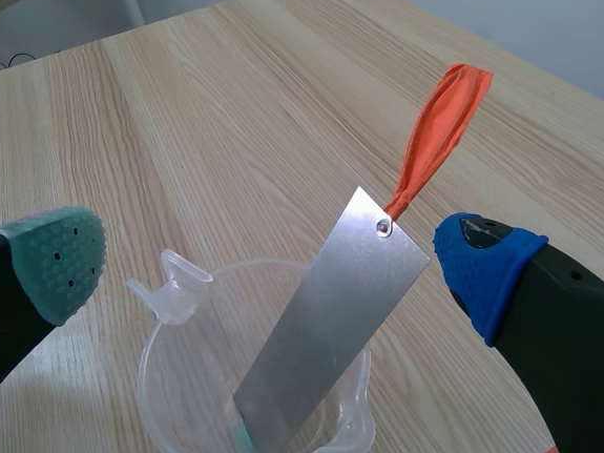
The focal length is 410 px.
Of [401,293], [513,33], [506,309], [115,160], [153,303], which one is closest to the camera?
[506,309]

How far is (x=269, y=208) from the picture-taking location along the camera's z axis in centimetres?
33.4

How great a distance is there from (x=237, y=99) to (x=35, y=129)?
0.225 m

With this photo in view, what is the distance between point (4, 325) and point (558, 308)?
10.7 centimetres

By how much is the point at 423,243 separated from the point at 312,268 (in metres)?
0.142

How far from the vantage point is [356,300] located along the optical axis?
0.528ft

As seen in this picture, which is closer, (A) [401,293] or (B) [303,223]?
(A) [401,293]

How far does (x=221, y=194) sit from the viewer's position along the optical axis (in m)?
0.351

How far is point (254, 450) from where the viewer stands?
0.219 meters

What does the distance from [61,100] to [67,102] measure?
0.035 feet

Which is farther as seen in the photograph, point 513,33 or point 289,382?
point 513,33

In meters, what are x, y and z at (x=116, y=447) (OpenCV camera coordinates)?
(-0.104, 0.123, 0.232)

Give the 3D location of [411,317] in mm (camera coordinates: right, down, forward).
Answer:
(69, 58, 261)

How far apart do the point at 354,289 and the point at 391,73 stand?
0.347 meters

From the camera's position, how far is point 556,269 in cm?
7.8

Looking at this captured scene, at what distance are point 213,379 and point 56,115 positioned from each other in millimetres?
385

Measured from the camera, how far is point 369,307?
0.512ft

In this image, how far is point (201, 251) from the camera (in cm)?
31.4

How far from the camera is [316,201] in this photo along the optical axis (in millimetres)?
334

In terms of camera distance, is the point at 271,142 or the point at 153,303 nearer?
the point at 153,303

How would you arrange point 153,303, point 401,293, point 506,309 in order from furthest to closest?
1. point 153,303
2. point 401,293
3. point 506,309

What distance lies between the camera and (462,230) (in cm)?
10.3

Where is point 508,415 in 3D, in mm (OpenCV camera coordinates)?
(111, 101, 218)
